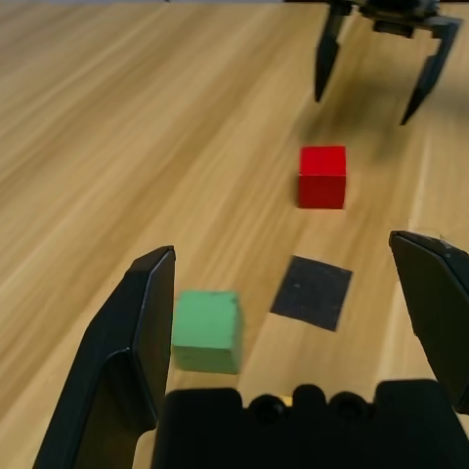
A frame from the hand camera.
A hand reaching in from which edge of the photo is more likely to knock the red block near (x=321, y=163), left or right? right
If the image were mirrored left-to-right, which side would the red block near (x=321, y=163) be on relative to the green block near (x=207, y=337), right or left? left
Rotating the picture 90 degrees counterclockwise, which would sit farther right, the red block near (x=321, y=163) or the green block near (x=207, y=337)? the green block
